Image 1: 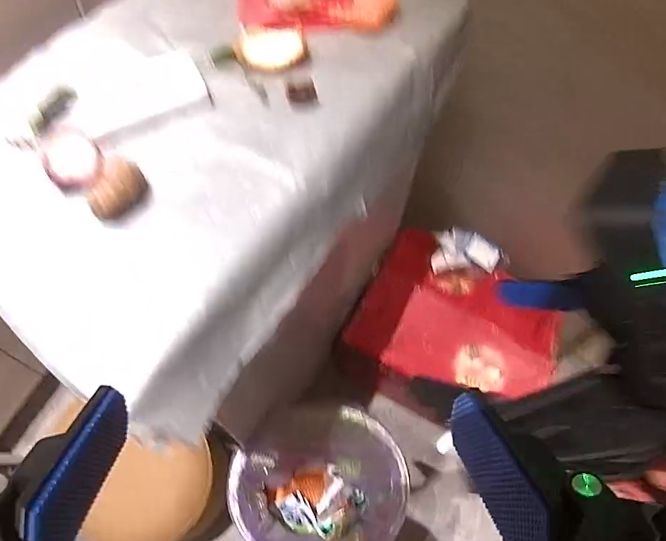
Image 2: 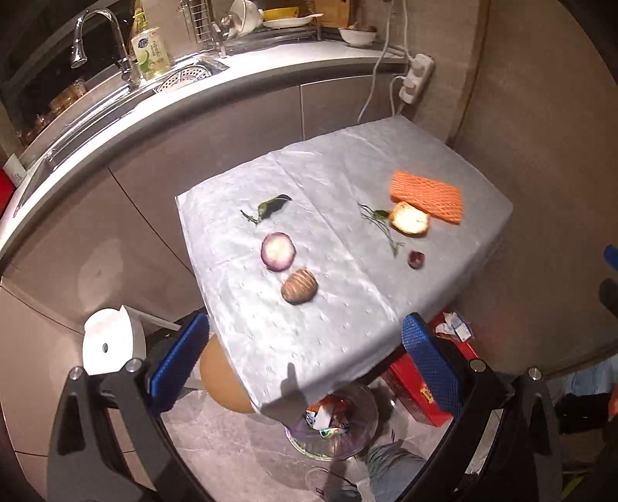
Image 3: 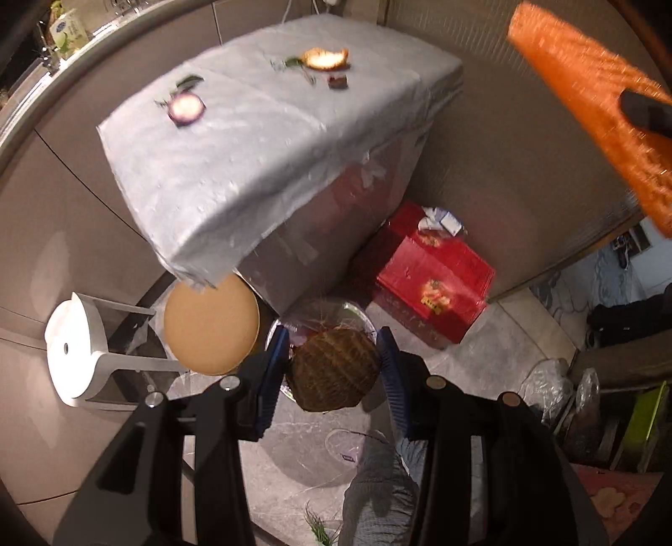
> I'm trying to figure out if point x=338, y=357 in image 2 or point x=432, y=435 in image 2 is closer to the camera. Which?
That's point x=338, y=357 in image 2.
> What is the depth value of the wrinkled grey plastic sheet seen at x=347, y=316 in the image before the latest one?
That's 0.272 metres.
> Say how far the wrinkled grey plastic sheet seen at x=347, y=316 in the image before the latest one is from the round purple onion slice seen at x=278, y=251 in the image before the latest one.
Around 0.119 metres, point to point.
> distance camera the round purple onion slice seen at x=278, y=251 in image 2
The camera is 0.304 metres from the round purple onion slice seen at x=278, y=251 in image 2.
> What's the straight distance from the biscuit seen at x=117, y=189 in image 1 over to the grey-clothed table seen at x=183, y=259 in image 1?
That's roughly 0.065 metres.
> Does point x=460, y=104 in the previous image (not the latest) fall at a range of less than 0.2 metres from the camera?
No
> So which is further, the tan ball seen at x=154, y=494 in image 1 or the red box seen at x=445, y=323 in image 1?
The red box is more distant.
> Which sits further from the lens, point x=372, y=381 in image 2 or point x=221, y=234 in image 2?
Point x=372, y=381 in image 2.
